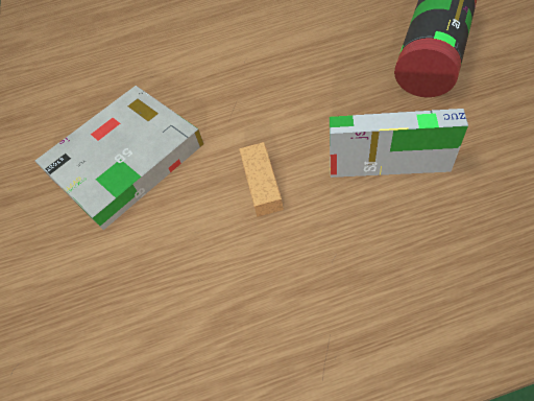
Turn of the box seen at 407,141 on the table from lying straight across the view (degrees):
2°
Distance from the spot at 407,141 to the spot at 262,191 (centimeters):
12.3 centimetres
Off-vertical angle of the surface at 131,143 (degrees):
90°
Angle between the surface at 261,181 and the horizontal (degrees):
0°
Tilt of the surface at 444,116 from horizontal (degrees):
0°
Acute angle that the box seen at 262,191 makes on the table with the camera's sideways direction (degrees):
77°
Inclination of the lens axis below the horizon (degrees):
57°
